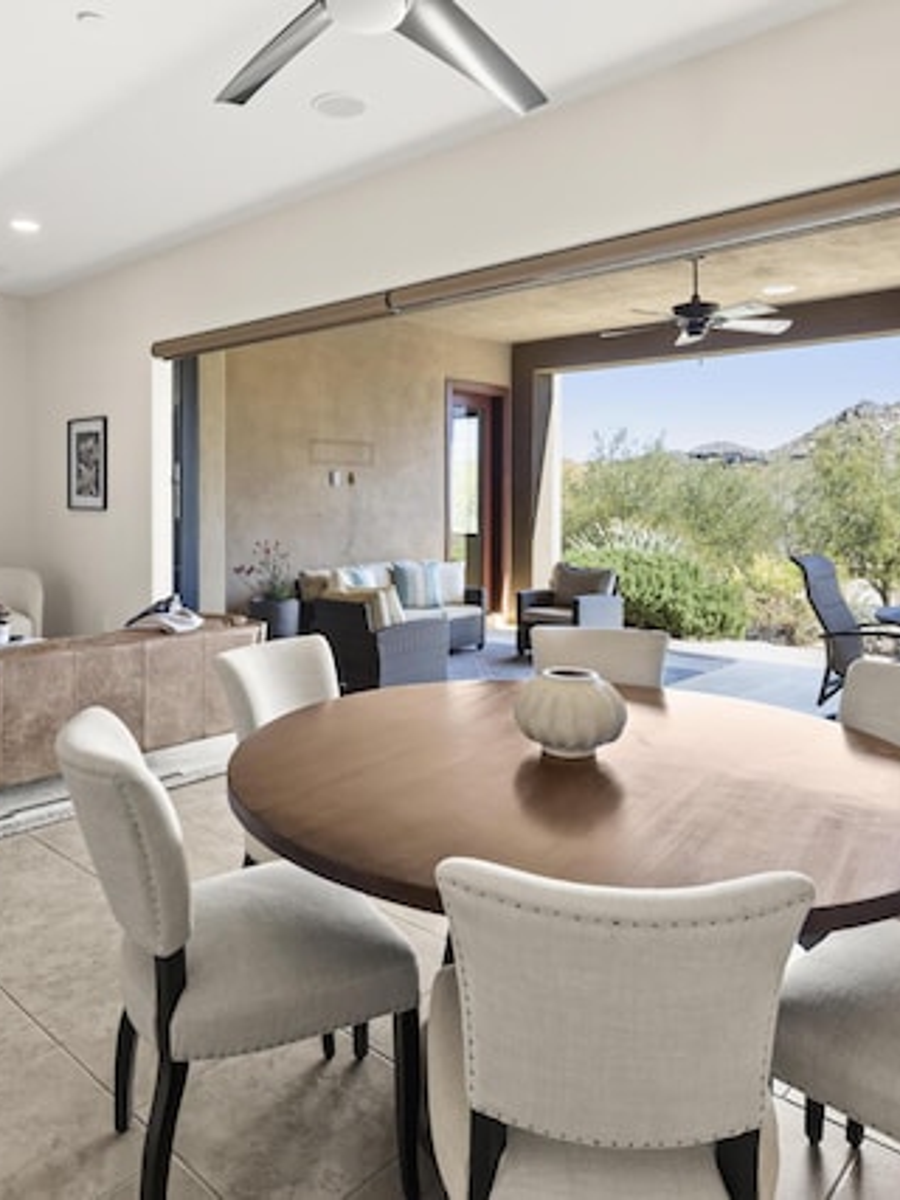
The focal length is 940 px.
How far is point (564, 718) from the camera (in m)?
1.909
